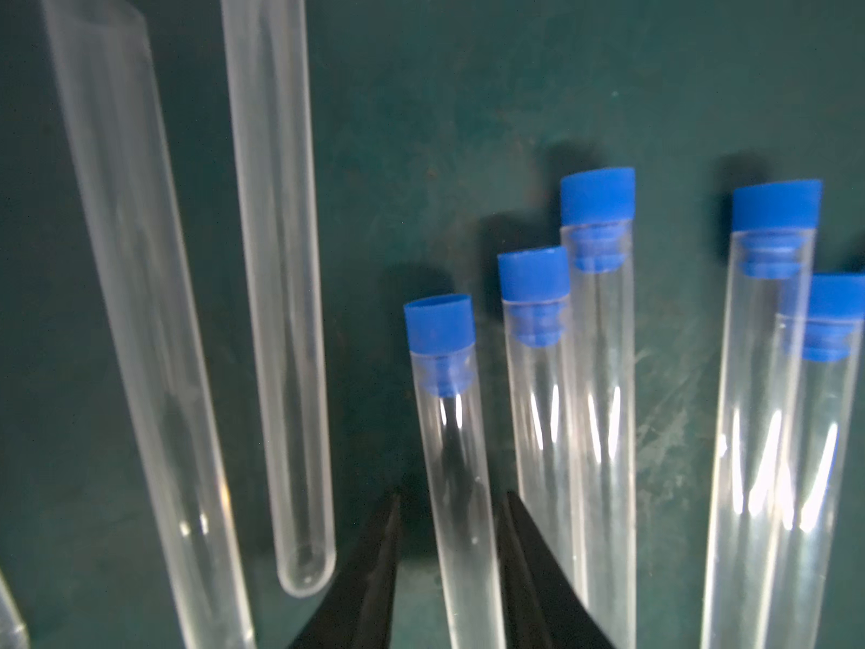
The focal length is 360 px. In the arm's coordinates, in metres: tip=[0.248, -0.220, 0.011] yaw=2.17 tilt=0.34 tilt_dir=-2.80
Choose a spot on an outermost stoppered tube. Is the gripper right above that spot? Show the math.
Outermost stoppered tube: pixel (449, 428)
Spot straight below the gripper: (450, 521)
Error right in the picture ≈ -0.001 m
Error up in the picture ≈ 0.027 m
Picture right, in the arm's axes = (cos(yaw), sin(yaw)) = (cos(2.17), sin(2.17)) = (-0.564, 0.826)
Picture up, in the arm's axes = (-sin(yaw), cos(yaw)) = (-0.826, -0.564)
Move = error right · picture right + error up · picture up = -0.001 · (-0.564, 0.826) + 0.027 · (-0.826, -0.564) = (-0.022, -0.016) m
Goal = tip + move = (0.248, -0.220) + (-0.022, -0.016) = (0.226, -0.236) m
Distance to move = √((-0.022)² + (-0.016)²) = 0.027 m
Lined up (within 0.02 m)? 0.027 ≥ 0.02, so no
